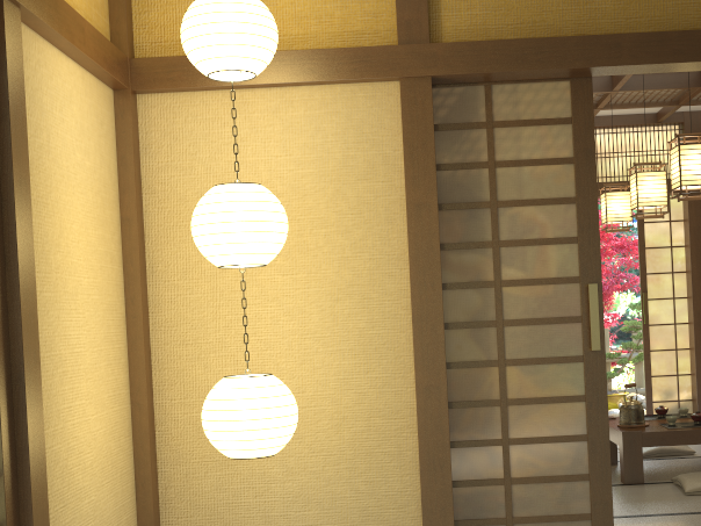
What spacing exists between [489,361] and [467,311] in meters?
0.25

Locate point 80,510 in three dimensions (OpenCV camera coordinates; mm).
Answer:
(-979, 900, 3760)

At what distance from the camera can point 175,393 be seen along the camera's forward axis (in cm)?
459

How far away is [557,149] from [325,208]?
109cm

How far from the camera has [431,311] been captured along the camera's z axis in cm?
449

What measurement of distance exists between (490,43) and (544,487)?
199cm

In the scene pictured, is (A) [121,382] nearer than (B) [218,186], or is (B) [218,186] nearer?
(B) [218,186]

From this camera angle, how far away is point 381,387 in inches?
178

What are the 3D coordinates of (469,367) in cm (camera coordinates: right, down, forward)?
(54, 47, 464)

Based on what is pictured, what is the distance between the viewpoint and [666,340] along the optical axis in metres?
9.81

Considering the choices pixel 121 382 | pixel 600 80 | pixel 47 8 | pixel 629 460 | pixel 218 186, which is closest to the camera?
pixel 47 8

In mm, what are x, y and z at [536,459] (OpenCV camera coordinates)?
(848, 893, 4600)

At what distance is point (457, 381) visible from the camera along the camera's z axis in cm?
464

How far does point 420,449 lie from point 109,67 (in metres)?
2.05

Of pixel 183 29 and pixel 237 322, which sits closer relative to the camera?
pixel 183 29

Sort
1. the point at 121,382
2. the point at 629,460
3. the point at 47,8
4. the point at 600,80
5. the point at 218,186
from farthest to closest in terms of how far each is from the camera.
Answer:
the point at 600,80 > the point at 629,460 > the point at 121,382 > the point at 218,186 > the point at 47,8

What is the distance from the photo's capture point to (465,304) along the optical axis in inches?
183

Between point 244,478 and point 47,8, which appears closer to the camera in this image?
point 47,8

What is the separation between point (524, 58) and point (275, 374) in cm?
176

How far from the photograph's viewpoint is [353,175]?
15.0 feet

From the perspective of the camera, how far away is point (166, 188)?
15.2 ft

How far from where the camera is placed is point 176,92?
15.3 feet

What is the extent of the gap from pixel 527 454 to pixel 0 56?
2.74 metres
